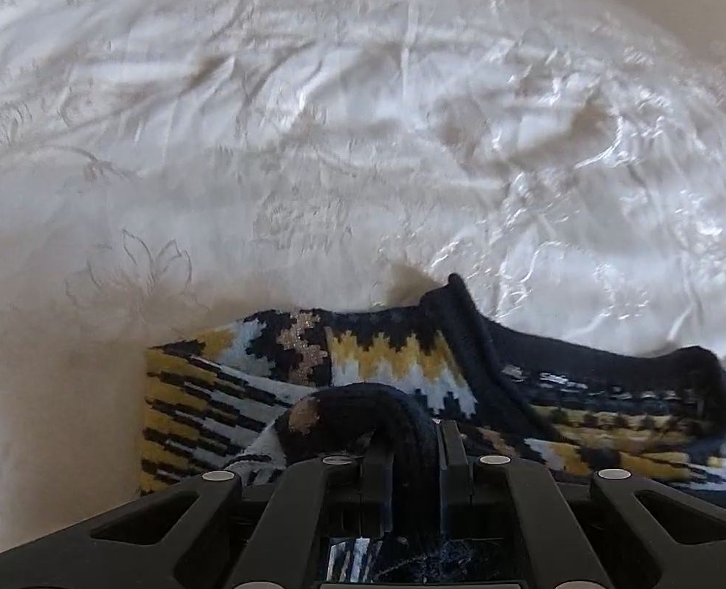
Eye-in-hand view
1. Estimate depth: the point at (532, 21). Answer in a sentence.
The point at (532, 21) has a depth from the camera of 0.572 metres.
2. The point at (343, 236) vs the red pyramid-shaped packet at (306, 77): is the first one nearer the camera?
The camera can't see the red pyramid-shaped packet from here.
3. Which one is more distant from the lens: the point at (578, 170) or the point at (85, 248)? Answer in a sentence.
Seen from the camera, of the point at (578, 170) and the point at (85, 248) the further one is the point at (578, 170).
